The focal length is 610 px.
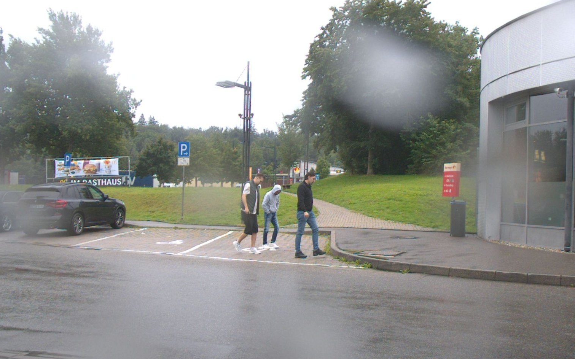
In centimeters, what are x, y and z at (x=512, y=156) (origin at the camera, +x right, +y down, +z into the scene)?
(618, -61, 1676)

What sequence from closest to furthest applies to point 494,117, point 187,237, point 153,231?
1. point 494,117
2. point 187,237
3. point 153,231

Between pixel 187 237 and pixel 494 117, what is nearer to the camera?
pixel 494 117

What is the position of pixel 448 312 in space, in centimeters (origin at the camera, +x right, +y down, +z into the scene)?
(204, 160, 775)

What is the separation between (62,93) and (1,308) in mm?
48315

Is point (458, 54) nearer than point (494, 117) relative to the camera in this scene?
No

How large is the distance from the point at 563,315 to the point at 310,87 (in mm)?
37804

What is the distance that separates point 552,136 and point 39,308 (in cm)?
1910

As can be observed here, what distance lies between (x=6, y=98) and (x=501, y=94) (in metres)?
48.4

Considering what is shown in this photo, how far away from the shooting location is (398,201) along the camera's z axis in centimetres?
2849

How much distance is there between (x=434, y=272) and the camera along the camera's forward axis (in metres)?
10.9

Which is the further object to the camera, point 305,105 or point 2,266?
point 305,105

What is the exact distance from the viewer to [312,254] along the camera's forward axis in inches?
544

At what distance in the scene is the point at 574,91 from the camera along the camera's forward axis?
13748mm

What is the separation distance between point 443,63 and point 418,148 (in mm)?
5756

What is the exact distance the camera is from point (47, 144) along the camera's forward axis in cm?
6026

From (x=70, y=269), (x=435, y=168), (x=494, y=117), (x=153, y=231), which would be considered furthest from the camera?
(x=435, y=168)

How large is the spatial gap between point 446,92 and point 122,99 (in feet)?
95.3

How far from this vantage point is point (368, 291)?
355 inches

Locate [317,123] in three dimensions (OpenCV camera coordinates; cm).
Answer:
(233, -409, 4738)

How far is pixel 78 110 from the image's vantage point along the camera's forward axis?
176ft

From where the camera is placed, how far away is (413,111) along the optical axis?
44.6m

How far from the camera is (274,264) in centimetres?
1243
